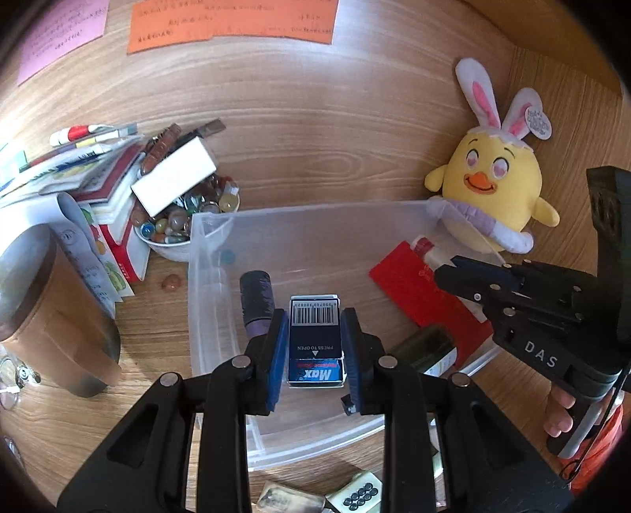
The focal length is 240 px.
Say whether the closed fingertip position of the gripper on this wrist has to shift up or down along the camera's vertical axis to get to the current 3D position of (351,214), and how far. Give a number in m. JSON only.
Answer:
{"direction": "up", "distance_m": 0.070}

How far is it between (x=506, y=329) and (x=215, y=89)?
29.4cm

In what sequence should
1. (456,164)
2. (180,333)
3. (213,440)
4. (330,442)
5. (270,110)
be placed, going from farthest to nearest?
(456,164) > (270,110) > (180,333) > (330,442) > (213,440)

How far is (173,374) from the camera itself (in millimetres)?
65

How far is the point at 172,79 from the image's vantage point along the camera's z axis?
157mm

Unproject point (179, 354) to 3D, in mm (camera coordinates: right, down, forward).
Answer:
(-108, 79, 159)

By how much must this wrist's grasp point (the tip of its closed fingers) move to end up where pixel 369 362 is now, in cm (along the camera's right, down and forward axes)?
(1.9, 0.2, -5.4)

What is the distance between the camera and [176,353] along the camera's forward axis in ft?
0.52

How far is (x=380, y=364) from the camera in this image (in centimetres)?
7.4

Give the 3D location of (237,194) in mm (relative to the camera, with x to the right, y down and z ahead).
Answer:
(-75, -58, 218)

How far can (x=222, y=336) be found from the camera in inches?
6.41

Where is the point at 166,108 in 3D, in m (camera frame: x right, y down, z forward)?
(-0.150, -0.147, 0.176)

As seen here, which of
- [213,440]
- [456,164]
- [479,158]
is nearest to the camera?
[213,440]

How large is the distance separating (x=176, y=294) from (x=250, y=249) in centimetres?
8.6

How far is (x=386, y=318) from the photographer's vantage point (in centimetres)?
20.9

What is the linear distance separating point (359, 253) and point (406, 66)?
0.24m

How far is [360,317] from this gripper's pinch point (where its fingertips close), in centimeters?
8.9

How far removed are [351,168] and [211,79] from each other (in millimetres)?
204

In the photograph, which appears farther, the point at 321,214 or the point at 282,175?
the point at 282,175

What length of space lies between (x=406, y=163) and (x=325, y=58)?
0.19 meters

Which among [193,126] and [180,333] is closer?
[180,333]

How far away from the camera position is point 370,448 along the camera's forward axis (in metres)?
0.13

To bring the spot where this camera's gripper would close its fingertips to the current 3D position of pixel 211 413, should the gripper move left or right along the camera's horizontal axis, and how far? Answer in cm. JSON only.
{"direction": "left", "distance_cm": 2.8}

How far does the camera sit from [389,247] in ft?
0.84

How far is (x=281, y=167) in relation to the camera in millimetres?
270

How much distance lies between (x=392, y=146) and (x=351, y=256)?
17.1 centimetres

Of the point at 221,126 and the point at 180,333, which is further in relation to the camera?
the point at 221,126
